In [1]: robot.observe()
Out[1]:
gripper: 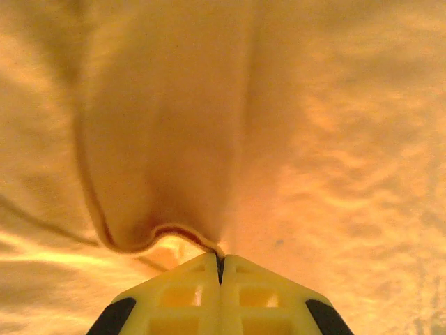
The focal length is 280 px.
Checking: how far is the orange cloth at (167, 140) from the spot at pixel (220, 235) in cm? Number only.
5.5
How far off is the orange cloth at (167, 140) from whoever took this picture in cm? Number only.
10.1
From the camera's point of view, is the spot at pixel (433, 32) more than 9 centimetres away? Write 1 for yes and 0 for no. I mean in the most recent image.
1
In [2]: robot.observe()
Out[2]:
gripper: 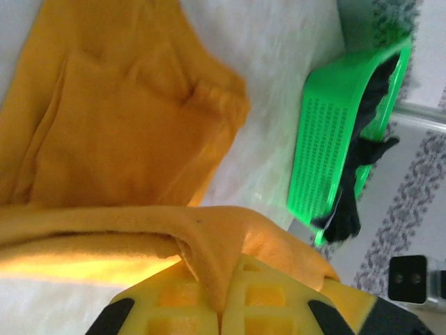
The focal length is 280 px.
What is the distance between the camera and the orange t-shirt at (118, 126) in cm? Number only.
21.7
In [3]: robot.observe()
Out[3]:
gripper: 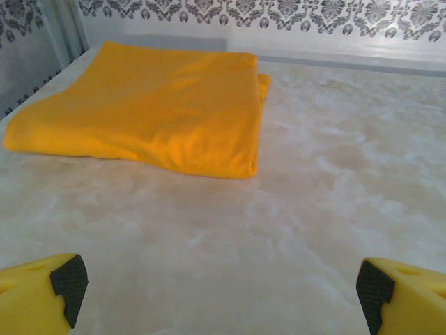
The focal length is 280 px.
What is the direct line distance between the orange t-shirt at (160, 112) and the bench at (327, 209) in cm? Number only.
15.8
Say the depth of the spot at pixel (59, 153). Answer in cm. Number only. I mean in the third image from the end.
9.1
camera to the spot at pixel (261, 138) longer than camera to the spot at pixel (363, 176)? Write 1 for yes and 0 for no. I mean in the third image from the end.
0
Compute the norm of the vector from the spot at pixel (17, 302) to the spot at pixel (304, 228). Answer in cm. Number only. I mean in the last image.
17.3
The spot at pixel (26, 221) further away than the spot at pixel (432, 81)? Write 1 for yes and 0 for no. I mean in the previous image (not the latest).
0
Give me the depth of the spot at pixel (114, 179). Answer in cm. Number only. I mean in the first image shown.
10.1
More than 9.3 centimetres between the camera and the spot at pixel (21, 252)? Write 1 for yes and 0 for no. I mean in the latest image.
1
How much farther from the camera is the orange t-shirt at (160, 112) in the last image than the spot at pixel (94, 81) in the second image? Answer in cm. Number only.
4.6
